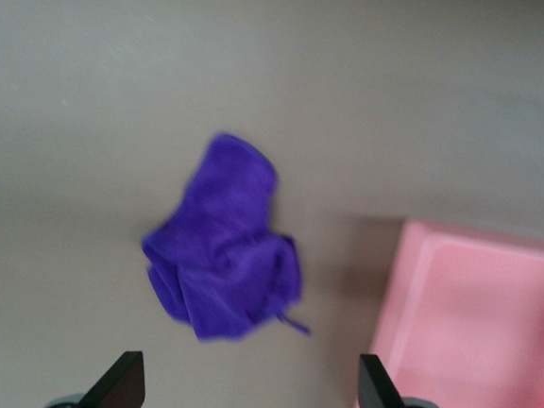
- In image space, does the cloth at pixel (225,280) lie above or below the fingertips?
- above
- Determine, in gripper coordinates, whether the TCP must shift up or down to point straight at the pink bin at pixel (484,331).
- down
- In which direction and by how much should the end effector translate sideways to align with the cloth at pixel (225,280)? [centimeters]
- 4.7 cm to the left
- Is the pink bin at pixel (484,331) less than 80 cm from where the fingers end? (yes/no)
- yes
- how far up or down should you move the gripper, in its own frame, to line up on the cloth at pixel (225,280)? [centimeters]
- 2.6 cm down
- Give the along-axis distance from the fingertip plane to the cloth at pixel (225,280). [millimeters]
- 241 mm
